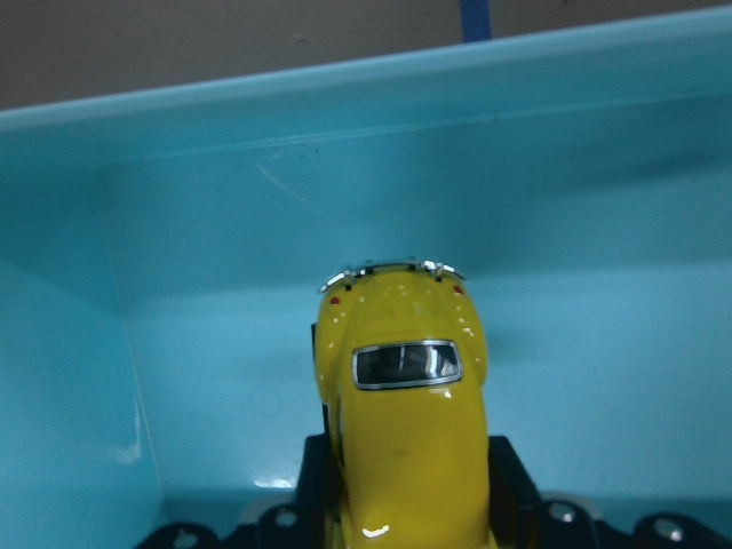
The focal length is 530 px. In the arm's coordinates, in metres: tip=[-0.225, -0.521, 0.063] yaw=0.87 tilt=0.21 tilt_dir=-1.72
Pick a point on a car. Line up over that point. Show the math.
Car: pixel (400, 337)
Going straight down, the gripper lands at: (408, 469)
Offset right in the image ~ 0.001 m
Offset up in the image ~ 0.049 m
Image right, in the arm's axes = (cos(yaw), sin(yaw)) = (cos(0.87), sin(0.87)) = (0.645, 0.764)
Image up, in the arm's axes = (-sin(yaw), cos(yaw)) = (-0.764, 0.645)
Move = offset right * image right + offset up * image up = 0.001 * (0.645, 0.764) + 0.049 * (-0.764, 0.645) = (-0.037, 0.032) m
Goal = tip + move = (-0.225, -0.521) + (-0.037, 0.032) = (-0.262, -0.489) m
Length of the move = sqrt((-0.037)**2 + 0.032**2) = 0.049 m
Lined up before moving (within 0.02 m)? 0.049 >= 0.02, so no
